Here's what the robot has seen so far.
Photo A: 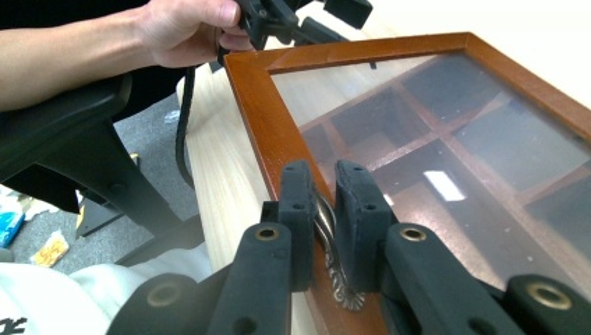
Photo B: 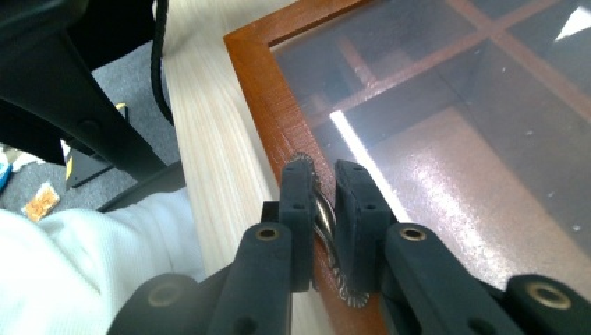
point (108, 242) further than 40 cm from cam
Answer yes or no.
No.
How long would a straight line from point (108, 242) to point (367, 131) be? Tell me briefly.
Estimated: 23.6 cm.
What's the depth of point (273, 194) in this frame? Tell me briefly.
21.3 cm from the camera.
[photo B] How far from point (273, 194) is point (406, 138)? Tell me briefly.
About 9.5 cm, straight-line.
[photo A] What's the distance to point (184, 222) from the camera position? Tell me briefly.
51.4 cm or so.
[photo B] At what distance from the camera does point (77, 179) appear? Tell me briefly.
154.3 cm.
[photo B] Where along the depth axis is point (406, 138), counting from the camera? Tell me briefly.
Somewhere near 18.9 cm.
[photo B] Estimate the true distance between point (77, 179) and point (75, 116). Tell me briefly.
About 144.5 cm apart.
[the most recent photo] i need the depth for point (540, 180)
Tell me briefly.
Depth: 16.5 cm.
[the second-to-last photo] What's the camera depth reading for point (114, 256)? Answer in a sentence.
Its depth is about 146.0 cm.
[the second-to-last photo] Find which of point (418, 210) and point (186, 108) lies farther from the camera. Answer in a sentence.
The more distant is point (186, 108).
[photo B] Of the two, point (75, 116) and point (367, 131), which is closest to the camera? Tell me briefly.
Going with point (367, 131).
